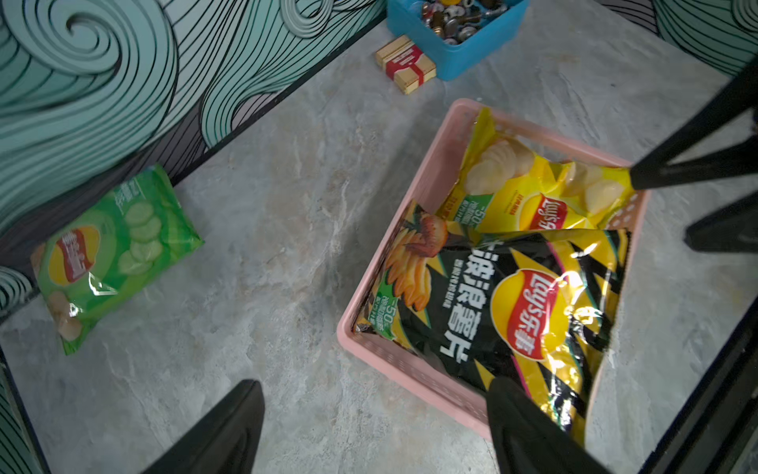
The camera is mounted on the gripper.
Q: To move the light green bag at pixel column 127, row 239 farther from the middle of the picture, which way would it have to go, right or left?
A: left
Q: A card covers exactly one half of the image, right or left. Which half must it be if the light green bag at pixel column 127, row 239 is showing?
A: right
